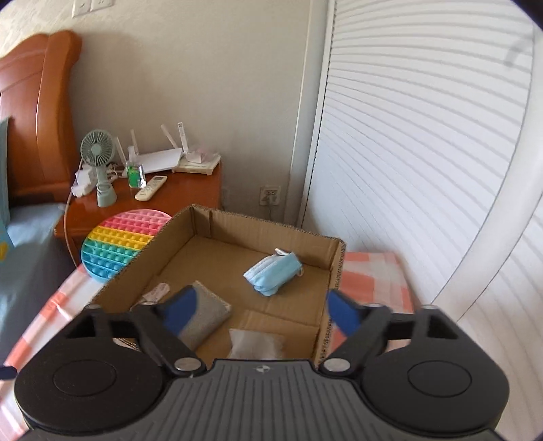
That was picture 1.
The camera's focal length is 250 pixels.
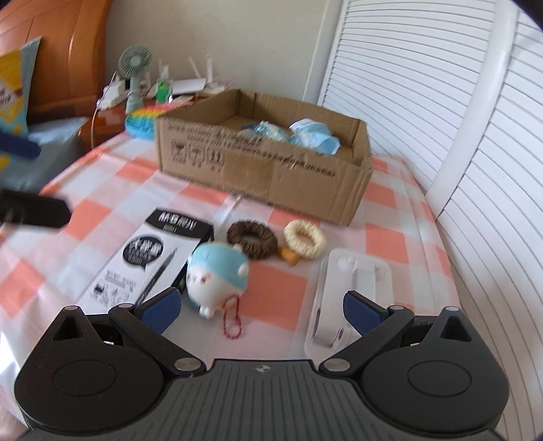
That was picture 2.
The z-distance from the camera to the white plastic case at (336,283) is 20.5 centimeters.
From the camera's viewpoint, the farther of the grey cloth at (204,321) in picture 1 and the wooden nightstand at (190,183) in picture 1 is the wooden nightstand.
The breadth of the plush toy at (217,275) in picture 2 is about 4.3 centimeters.
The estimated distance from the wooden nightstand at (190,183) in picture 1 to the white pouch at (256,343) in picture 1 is 56.8 centimeters.
